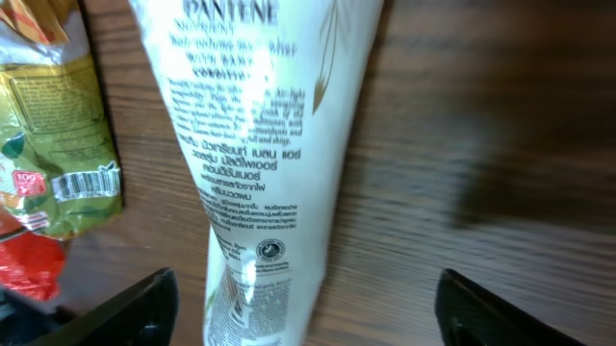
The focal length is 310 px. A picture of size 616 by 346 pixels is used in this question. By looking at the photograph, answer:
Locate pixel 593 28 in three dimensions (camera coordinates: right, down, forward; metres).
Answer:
(0.063, -0.032, 0.068)

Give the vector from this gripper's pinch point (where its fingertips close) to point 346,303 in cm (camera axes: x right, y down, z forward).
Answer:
(2.1, 3.1, 6.0)

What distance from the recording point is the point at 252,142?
7.5 cm

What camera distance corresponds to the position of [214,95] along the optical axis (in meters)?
0.070

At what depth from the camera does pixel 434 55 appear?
84mm

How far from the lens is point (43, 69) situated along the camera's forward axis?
126 mm

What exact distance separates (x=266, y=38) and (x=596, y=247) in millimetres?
110

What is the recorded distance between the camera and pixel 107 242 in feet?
0.819

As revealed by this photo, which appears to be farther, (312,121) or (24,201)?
(24,201)

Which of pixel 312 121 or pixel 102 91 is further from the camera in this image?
pixel 102 91

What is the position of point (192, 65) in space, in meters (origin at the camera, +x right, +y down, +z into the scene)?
(-0.025, -0.023, 0.068)

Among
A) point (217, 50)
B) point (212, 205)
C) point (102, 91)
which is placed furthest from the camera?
point (102, 91)

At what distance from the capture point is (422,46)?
0.084 meters

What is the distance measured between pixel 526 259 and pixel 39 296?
1.012 feet

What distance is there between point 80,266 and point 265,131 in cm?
33.9

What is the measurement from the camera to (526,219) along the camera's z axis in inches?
3.78

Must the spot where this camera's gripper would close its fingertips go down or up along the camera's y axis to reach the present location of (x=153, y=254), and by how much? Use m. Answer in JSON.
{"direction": "down", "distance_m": 0.024}

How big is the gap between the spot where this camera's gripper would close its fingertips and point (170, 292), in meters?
0.039

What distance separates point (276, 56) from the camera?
0.065 meters

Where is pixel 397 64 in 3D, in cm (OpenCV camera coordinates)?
(2.6, -3.1, 8.9)

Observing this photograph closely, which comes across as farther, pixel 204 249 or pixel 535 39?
pixel 204 249

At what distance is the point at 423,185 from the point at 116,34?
0.137m

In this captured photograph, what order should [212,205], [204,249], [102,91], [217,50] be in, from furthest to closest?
[204,249] → [102,91] → [212,205] → [217,50]

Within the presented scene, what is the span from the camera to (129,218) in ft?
0.692

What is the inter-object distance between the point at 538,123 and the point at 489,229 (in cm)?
3.8

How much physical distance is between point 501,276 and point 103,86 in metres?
0.191

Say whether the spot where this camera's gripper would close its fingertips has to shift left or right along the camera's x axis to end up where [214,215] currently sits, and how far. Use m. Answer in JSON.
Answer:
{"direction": "left", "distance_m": 0.026}
